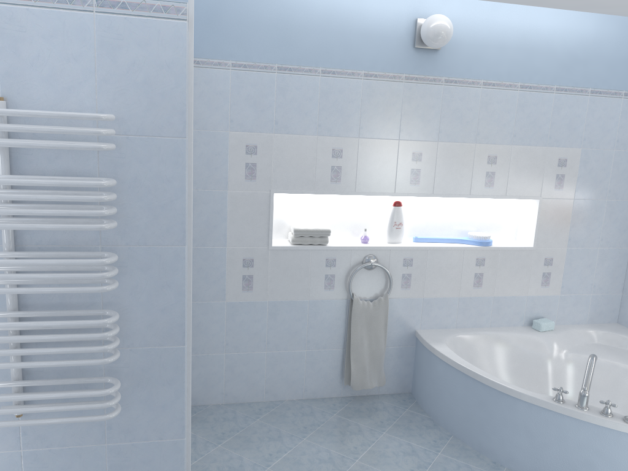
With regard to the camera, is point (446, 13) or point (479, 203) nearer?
point (446, 13)

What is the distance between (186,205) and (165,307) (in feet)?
1.10

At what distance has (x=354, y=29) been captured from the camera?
3.09 m

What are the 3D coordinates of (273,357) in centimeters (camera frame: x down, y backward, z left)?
(76, -339, 25)

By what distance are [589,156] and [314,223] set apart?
187cm

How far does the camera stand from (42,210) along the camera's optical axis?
147 cm

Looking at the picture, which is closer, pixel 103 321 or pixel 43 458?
pixel 103 321

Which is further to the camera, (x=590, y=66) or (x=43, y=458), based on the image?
(x=590, y=66)

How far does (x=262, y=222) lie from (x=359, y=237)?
0.71 meters

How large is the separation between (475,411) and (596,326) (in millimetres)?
1388

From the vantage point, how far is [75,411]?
173 cm

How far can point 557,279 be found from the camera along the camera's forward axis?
3.72 m

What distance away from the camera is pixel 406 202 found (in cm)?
357

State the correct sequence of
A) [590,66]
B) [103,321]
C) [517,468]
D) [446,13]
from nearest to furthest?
1. [103,321]
2. [517,468]
3. [446,13]
4. [590,66]

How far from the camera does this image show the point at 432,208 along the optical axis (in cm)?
362

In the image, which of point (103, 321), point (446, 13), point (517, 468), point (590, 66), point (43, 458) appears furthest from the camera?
point (590, 66)

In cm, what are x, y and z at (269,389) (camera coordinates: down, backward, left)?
(97, -343, 28)

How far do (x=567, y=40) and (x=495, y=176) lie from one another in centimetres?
94

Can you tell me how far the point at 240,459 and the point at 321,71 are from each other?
7.08ft

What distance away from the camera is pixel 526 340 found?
141 inches

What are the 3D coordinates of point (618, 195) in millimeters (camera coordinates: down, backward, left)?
(-268, -3683, -2062)

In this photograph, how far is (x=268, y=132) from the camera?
3.10 metres

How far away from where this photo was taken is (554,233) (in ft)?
11.9
